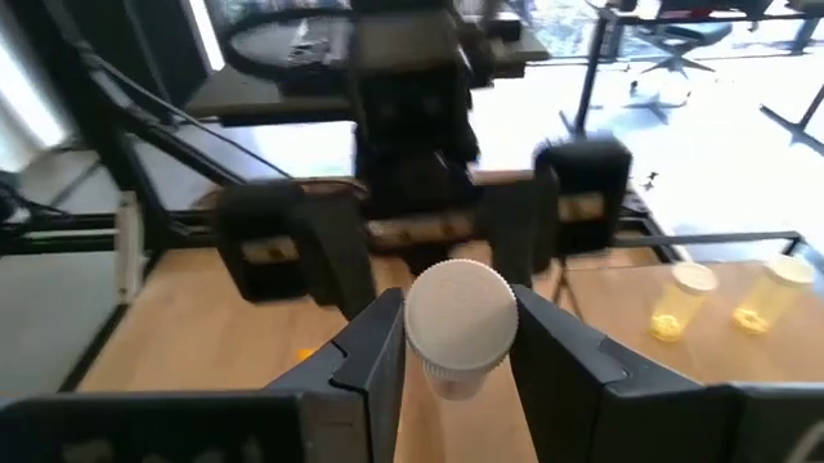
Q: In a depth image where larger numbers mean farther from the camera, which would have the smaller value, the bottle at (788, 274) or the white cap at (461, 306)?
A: the white cap
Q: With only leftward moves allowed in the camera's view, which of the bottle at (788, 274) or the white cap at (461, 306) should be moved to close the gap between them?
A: the bottle
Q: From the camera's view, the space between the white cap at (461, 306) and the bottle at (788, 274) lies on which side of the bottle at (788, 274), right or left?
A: left
